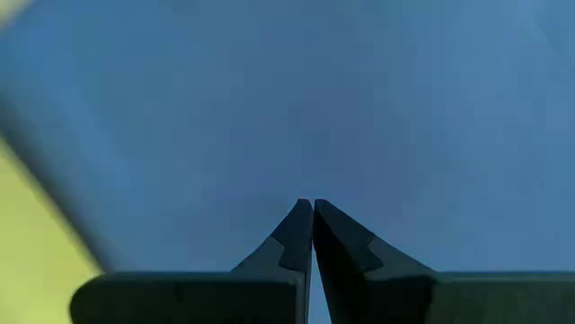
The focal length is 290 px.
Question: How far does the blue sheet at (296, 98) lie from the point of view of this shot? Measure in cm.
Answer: About 10.8 cm.

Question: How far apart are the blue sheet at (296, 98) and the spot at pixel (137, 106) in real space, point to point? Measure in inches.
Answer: About 2.6 in.

